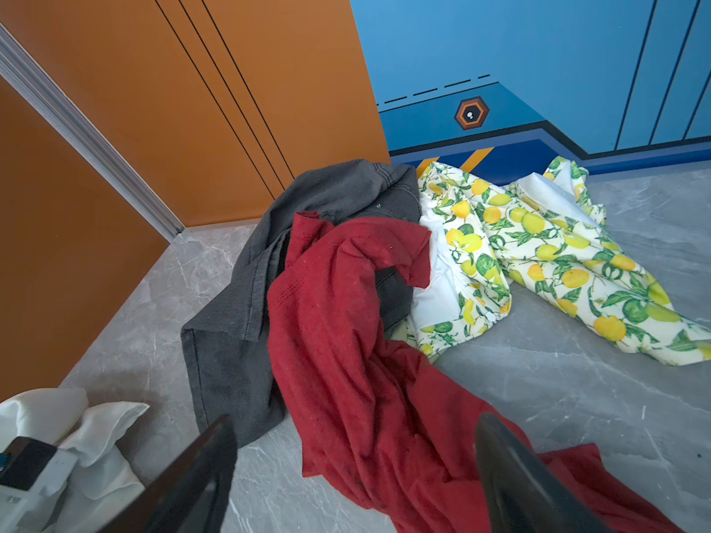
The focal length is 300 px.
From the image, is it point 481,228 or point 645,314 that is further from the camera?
point 481,228

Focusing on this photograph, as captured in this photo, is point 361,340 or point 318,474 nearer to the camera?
point 361,340

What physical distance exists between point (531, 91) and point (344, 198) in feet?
0.94

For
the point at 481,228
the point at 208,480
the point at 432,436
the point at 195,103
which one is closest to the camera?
the point at 208,480

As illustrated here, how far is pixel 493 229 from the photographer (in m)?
0.36

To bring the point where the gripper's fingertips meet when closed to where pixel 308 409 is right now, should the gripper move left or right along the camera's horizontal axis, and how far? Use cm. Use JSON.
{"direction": "left", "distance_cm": 4.1}

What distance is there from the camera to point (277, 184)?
0.62 m

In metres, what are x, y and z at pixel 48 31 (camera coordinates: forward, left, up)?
(0.488, 0.515, 0.370)

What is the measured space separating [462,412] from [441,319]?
4.98 inches

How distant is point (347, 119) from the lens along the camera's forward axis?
1.593 ft

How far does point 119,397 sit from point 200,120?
1.511ft

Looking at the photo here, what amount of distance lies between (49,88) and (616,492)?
0.96 meters

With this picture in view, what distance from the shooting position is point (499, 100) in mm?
413

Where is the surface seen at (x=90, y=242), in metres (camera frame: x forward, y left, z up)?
(0.650, 0.579, 0.050)

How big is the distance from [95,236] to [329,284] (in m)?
0.67

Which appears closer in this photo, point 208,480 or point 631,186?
point 208,480

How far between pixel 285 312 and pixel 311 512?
17.8cm

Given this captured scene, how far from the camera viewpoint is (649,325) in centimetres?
25.7

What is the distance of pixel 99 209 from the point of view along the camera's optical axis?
0.66 m

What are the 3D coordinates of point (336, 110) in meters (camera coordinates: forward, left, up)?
(0.478, 0.032, 0.237)

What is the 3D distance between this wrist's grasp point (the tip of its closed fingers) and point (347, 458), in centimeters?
19.5

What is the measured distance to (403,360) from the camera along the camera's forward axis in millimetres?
316

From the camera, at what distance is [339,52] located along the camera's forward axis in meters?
0.42

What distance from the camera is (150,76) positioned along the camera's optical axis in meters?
0.51

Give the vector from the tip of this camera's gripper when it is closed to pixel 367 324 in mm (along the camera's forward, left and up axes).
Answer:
(170, -12, 0)

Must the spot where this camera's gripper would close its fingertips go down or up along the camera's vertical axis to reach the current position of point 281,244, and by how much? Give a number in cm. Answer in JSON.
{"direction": "up", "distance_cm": 7.3}

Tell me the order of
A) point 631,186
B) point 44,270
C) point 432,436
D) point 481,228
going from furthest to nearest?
point 44,270
point 631,186
point 481,228
point 432,436
